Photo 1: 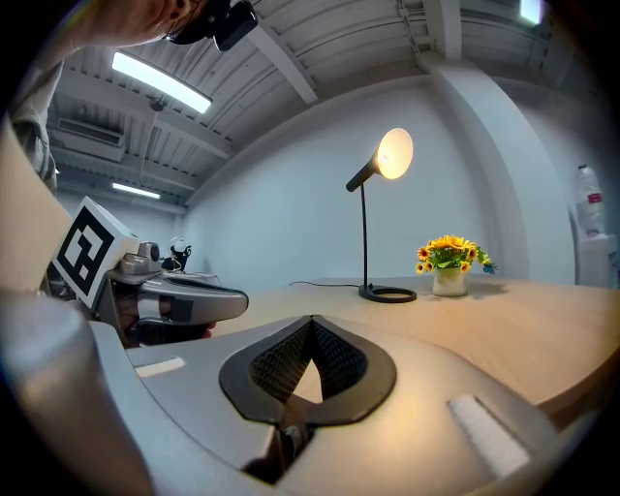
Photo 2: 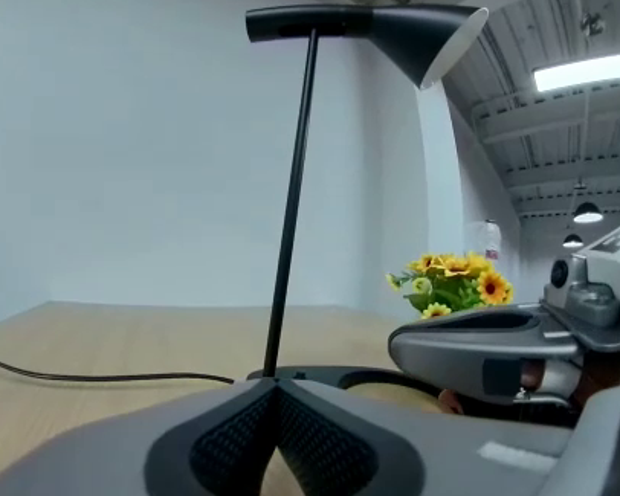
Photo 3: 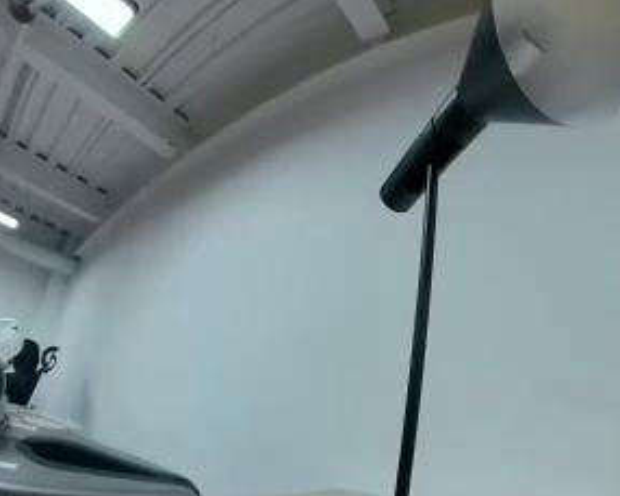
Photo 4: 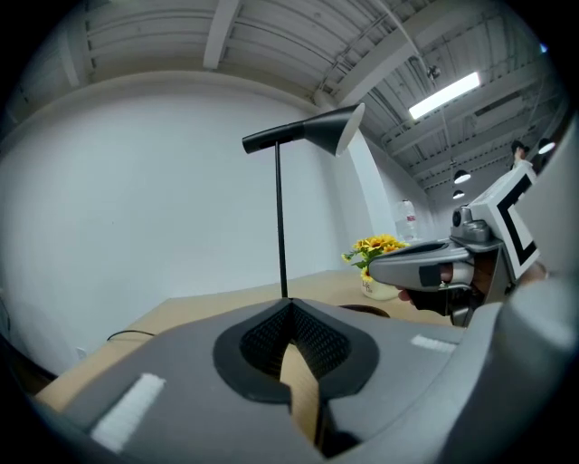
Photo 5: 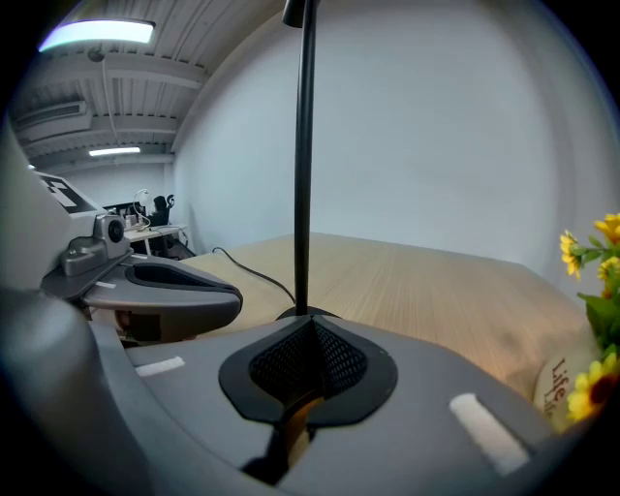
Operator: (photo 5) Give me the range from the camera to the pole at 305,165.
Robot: 9.1 cm.
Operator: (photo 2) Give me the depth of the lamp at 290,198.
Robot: 20.9 cm.
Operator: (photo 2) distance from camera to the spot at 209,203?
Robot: 67.4 cm.
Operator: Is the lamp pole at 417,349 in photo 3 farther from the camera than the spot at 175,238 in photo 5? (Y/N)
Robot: N.
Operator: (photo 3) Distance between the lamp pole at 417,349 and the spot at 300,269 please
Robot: 103.9 cm.
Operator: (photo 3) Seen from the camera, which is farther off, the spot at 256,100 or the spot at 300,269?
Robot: The spot at 256,100.
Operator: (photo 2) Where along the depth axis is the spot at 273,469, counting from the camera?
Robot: 11.0 cm.
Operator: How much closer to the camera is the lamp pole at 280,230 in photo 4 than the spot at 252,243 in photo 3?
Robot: 129.4 cm.
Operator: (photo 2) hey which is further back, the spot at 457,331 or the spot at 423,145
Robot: The spot at 423,145.
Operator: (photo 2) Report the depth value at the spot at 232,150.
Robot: 72.8 cm.
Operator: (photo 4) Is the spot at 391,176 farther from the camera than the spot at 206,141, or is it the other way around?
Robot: The spot at 391,176.
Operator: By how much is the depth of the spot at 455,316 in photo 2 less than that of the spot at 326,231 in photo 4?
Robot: 93.0 cm.
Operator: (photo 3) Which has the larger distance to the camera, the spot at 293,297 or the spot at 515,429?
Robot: The spot at 293,297.
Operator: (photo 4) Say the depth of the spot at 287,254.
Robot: 85.4 cm.
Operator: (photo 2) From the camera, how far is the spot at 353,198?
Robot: 109.1 cm.
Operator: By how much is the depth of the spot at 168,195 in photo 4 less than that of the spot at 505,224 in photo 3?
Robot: 21.4 cm.
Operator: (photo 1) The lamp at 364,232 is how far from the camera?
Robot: 52.2 cm.
